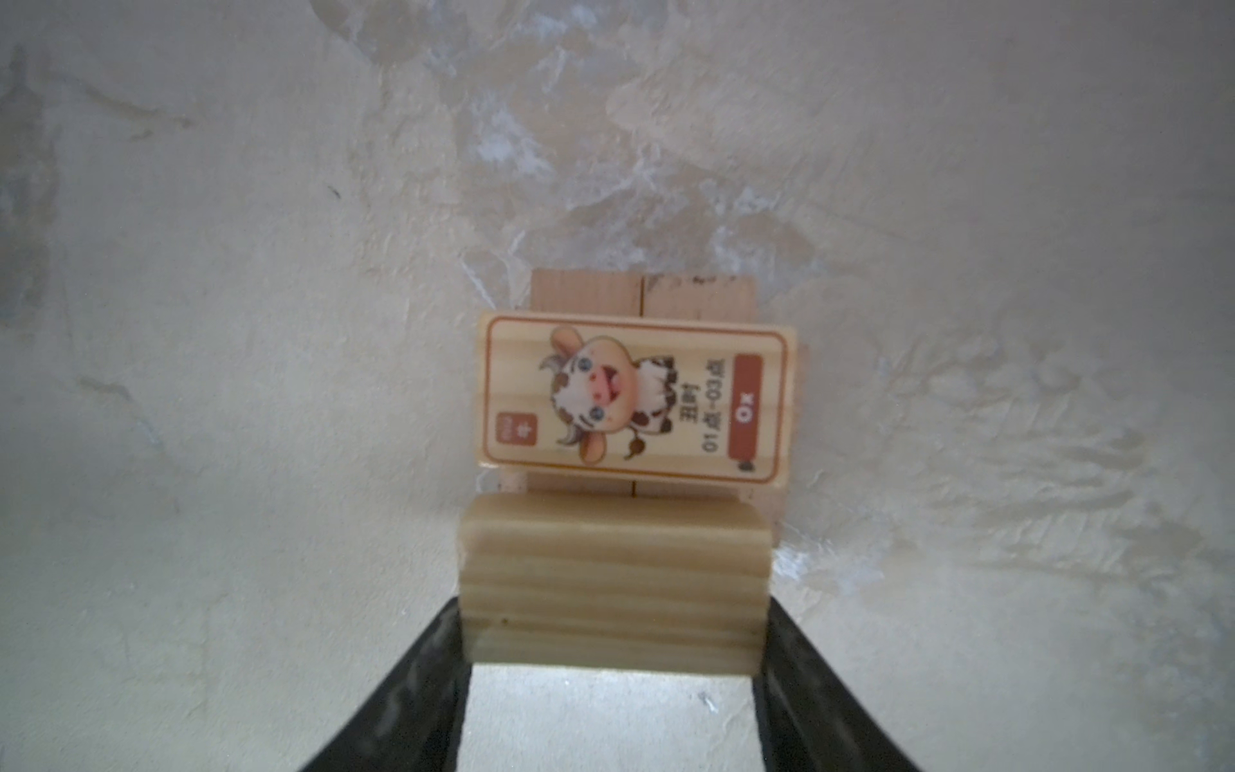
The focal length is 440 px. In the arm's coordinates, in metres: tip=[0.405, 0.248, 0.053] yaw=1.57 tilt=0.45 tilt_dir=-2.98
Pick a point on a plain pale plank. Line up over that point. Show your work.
Plain pale plank: pixel (594, 580)
Spot straight below the gripper: (605, 628)
Error right in the image: about -0.001 m
Error up in the image: about 0.016 m
Image right, in the arm's axes = (cos(yaw), sin(yaw)) = (cos(1.57), sin(1.57)) = (0.001, 1.000)
Image up, in the arm's axes = (-sin(yaw), cos(yaw)) = (-1.000, 0.001)
Move = error right * image right + error up * image up = -0.001 * (0.001, 1.000) + 0.016 * (-1.000, 0.001) = (-0.016, -0.001) m
Goal = tip + move = (0.405, 0.248) + (-0.016, -0.001) = (0.389, 0.247) m
Distance to move = sqrt((-0.016)^2 + (-0.001)^2) = 0.016 m
Lined up already (within 0.02 m)? 0.016 < 0.02, so yes
